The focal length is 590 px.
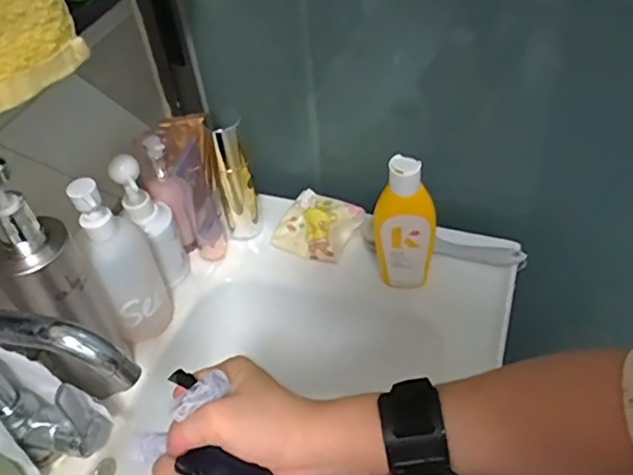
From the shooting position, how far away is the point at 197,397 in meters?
0.35

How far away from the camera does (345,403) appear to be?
0.36 m

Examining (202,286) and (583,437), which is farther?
(202,286)

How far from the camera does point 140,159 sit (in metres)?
0.68

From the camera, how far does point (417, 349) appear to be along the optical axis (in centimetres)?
69.0

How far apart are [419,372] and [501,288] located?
0.458 ft

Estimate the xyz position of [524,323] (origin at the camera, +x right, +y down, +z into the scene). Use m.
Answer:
(0.317, 0.131, 0.898)

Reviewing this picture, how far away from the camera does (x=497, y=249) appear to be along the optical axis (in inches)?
28.71

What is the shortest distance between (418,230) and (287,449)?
0.33 metres

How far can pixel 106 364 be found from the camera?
42.8 centimetres

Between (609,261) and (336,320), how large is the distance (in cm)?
43.6

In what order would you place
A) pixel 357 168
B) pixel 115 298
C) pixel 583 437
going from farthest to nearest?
pixel 357 168
pixel 115 298
pixel 583 437

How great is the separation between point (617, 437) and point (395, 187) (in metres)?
0.33

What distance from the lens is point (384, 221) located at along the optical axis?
0.63 m

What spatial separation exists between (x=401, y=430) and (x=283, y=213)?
20.35 inches

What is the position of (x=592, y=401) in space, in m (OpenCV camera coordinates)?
(0.147, 0.088, 0.315)

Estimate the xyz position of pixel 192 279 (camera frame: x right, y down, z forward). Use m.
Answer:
(-0.159, 0.054, 0.752)

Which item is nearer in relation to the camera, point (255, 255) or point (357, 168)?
point (255, 255)

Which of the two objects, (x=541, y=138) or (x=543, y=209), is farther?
(x=543, y=209)

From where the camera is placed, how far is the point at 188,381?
0.36 meters

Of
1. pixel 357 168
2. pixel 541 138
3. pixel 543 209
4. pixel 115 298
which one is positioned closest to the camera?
pixel 115 298

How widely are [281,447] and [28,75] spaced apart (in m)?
0.28

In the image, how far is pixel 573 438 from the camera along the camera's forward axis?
0.31m
